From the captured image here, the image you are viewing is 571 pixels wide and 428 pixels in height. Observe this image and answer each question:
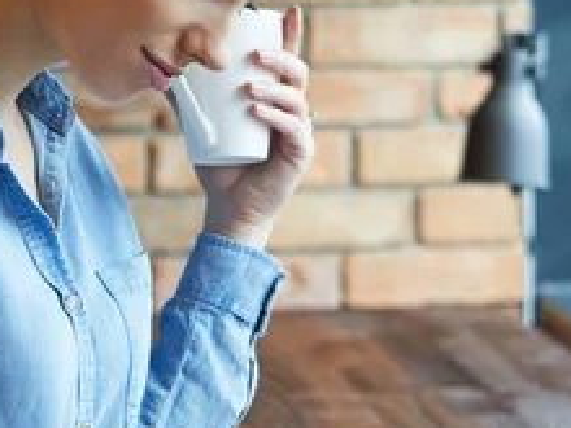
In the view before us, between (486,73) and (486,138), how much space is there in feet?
0.85

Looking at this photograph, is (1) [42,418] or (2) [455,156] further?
(2) [455,156]

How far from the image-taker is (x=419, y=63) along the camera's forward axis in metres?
2.96

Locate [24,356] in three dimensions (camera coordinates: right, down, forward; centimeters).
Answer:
(-18, 10, 138)

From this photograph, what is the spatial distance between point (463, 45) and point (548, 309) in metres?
0.43

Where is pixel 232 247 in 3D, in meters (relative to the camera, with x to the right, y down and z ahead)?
(-0.05, 0.03, 1.75)

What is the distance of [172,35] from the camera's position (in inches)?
56.1

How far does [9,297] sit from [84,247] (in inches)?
8.7

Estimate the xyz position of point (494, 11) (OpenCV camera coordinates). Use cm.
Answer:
(32, -31, 297)

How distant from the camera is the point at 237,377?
1.76 meters

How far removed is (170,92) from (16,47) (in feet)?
1.04

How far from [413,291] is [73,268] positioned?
1.48 m

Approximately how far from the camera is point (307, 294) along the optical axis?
9.76 ft

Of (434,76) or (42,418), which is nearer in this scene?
(42,418)

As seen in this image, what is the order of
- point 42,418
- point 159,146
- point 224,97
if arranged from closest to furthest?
point 42,418 → point 224,97 → point 159,146

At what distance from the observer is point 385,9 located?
9.63 feet

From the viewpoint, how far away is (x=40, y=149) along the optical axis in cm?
159

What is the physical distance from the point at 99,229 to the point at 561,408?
86 centimetres

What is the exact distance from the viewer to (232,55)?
1769 millimetres

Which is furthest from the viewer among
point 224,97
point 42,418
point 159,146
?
point 159,146

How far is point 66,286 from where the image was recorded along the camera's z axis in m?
1.47

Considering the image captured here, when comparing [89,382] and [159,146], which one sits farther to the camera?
[159,146]

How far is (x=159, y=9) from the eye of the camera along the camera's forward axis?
4.63 ft
